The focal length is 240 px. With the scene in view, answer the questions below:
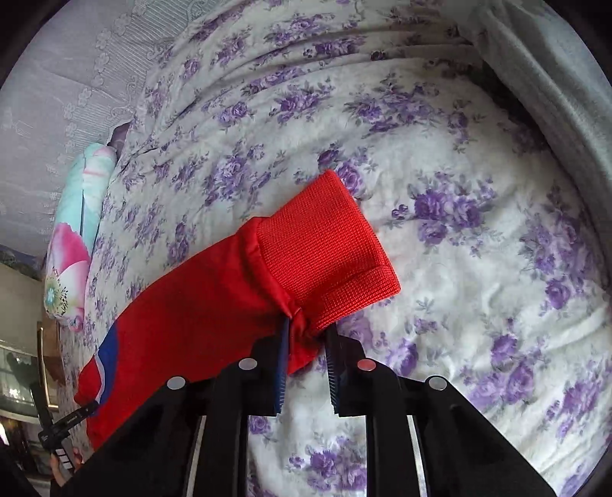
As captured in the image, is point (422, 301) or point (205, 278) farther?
point (205, 278)

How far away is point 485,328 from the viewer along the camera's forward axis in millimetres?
88

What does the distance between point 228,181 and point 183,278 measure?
9.6cm

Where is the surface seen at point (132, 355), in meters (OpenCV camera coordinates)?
(-0.165, 0.090, 0.164)

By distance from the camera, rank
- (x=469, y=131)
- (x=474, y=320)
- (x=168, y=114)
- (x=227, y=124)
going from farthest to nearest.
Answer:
(x=168, y=114), (x=227, y=124), (x=469, y=131), (x=474, y=320)

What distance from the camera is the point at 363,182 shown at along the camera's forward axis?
0.136 m

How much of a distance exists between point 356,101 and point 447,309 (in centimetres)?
16.2

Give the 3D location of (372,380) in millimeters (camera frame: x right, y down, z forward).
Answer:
(22, 41, 70)

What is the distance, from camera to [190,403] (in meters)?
0.064

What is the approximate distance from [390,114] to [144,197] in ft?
1.155

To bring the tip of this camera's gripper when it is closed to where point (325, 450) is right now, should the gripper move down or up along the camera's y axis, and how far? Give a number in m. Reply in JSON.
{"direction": "down", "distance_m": 0.074}

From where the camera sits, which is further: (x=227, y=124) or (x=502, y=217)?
(x=227, y=124)

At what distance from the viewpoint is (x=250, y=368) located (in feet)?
0.246

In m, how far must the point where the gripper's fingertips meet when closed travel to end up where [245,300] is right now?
0.039

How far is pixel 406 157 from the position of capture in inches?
5.02

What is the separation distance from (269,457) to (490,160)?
239 mm

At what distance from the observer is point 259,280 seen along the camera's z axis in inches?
4.94

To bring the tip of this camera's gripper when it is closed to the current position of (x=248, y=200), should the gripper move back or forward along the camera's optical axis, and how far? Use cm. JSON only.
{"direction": "forward", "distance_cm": 4.6}

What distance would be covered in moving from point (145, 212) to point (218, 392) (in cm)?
31.2

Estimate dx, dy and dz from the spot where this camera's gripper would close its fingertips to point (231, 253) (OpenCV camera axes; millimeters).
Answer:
(-48, -41, 10)

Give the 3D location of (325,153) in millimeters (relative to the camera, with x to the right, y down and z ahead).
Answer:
(13, -74, 153)

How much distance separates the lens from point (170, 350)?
0.150 metres

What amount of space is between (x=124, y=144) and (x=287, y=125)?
0.501 meters

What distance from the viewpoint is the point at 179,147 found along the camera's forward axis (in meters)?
0.249

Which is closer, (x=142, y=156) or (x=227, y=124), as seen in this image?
(x=227, y=124)

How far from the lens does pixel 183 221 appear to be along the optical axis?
21.1 centimetres

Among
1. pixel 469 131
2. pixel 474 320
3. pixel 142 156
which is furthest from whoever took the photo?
pixel 142 156
